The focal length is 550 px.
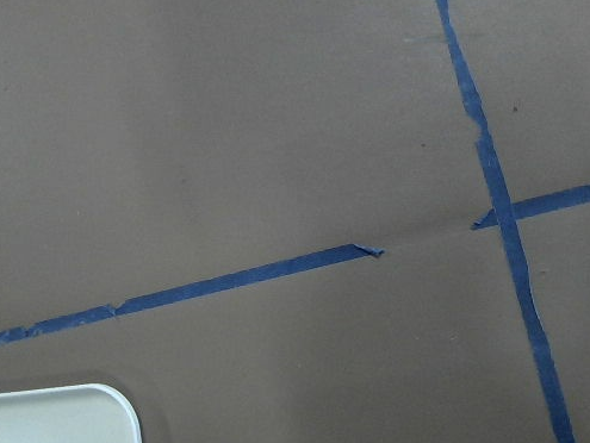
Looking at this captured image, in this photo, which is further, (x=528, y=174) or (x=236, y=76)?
(x=236, y=76)

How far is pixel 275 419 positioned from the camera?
0.36 metres

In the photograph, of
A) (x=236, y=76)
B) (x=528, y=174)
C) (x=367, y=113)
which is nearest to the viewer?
(x=528, y=174)

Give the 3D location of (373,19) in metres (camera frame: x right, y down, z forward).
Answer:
(0.049, -0.127, 0.348)

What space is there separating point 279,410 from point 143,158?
195 mm

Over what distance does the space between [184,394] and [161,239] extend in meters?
0.11

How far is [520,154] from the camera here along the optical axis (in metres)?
0.32

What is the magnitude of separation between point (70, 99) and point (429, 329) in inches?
11.81

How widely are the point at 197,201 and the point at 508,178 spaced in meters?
0.20

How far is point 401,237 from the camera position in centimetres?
33.9

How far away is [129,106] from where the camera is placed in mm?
391

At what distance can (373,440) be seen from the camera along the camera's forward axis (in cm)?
34.0

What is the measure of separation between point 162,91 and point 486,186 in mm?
225

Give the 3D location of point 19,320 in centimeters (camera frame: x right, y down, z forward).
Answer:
(-20.8, 7.5, 41.0)

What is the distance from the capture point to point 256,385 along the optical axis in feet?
1.18

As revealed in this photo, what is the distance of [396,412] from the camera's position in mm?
337

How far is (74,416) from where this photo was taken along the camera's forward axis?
39.2 cm

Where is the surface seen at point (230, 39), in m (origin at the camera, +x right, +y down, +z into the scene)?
(-0.044, -0.123, 0.373)

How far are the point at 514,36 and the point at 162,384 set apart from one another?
31.5 cm

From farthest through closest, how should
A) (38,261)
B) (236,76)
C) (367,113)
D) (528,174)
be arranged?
(38,261), (236,76), (367,113), (528,174)

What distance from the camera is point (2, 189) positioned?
1.370 feet

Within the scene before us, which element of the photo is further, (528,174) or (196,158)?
(196,158)

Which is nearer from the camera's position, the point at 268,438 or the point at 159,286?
the point at 268,438
